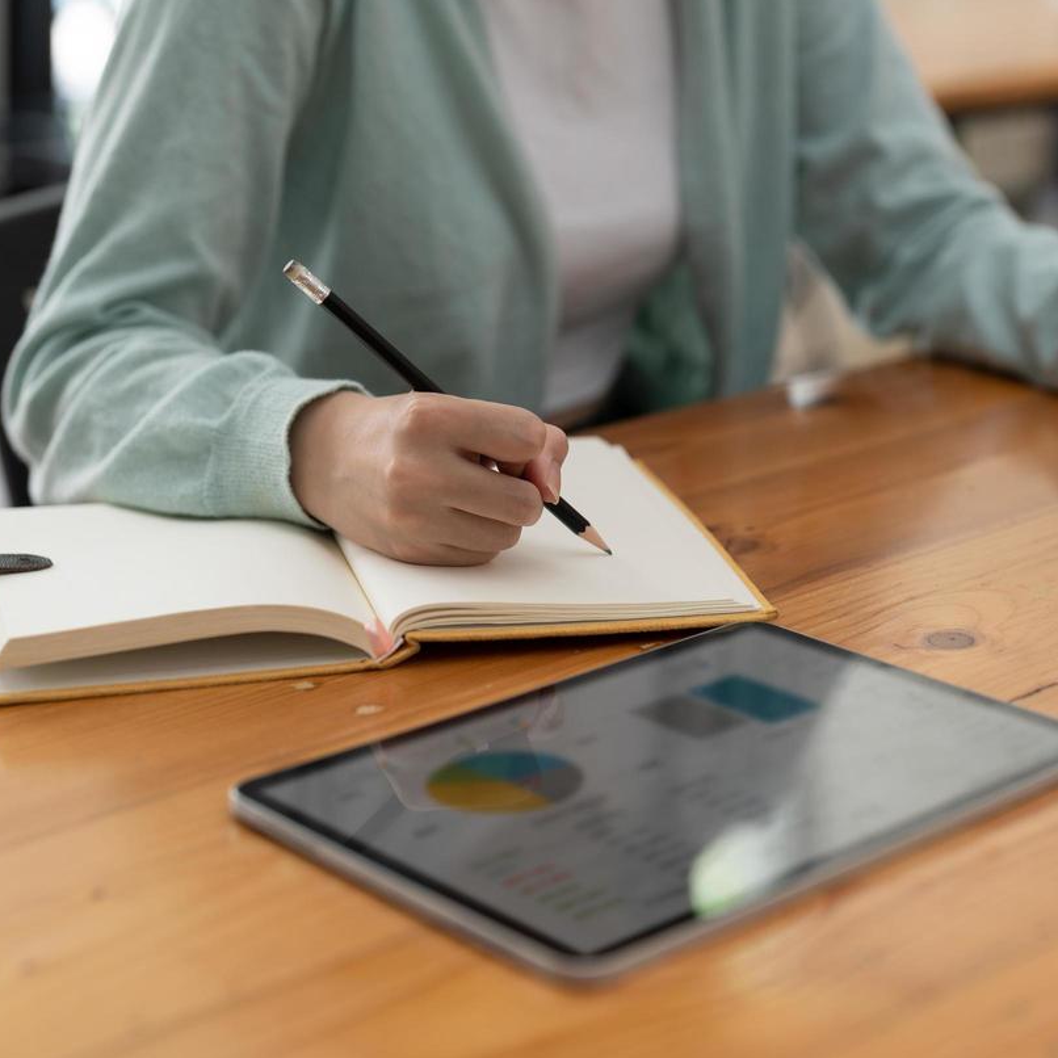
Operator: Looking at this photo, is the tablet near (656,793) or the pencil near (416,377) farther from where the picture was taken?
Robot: the pencil
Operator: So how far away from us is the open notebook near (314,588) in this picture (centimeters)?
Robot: 108.6 centimeters
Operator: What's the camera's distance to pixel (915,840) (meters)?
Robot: 0.939 meters
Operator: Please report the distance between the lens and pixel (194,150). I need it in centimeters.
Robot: 128.1 centimeters
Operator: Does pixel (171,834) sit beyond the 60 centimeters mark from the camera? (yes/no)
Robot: yes
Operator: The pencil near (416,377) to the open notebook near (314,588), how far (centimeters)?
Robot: 9.6 centimeters
